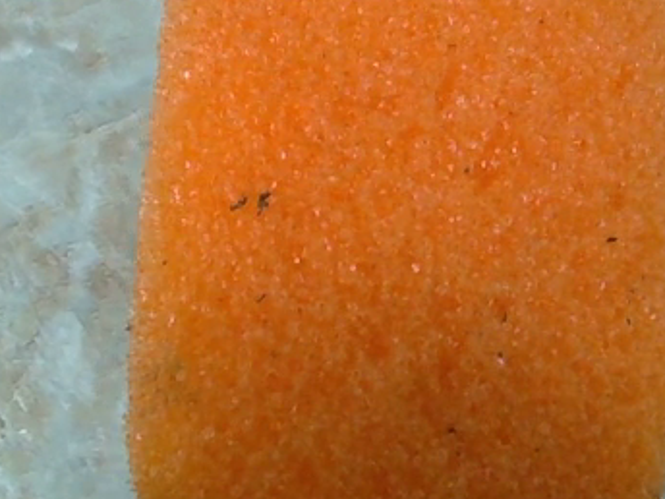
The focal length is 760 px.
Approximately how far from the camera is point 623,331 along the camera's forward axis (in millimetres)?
81

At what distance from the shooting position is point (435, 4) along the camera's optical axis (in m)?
0.090

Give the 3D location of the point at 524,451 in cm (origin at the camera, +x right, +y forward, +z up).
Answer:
(2.1, 7.9, -2.2)

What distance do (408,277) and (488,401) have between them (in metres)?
0.016

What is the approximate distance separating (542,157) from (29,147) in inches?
3.61

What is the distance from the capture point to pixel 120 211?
0.131m

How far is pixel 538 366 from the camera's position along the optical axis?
81 mm

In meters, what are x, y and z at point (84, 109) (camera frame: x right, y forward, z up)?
(-0.043, 0.136, 0.025)

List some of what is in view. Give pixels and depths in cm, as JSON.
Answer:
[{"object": "orange sponge", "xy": [418, 308], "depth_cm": 8.3}]

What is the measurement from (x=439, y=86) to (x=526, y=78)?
0.010 m

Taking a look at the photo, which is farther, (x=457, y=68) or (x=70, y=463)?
(x=70, y=463)

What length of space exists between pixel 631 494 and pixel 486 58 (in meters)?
0.051

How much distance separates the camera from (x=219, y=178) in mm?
88

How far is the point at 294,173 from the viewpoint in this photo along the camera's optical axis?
0.087 metres

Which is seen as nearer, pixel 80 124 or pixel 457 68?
pixel 457 68

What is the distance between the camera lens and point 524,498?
0.079m

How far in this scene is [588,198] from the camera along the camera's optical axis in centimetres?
8.5
